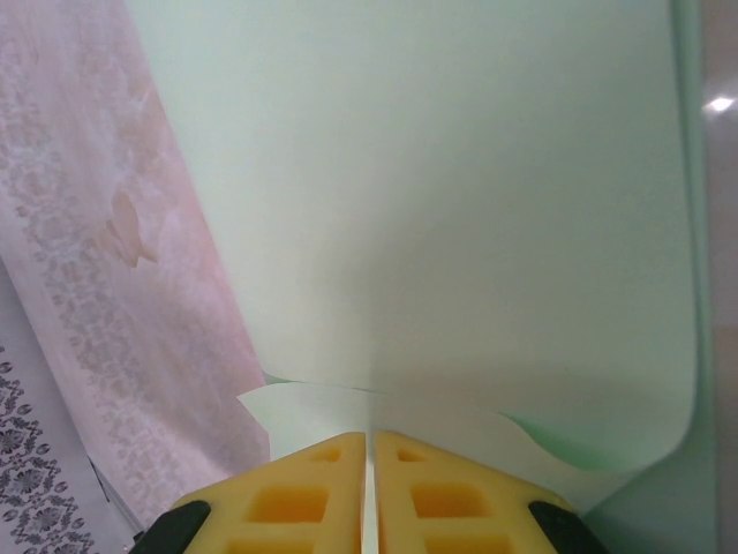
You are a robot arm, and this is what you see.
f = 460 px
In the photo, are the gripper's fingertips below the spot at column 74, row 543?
nope
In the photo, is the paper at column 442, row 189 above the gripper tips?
yep
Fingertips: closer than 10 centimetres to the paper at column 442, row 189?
yep
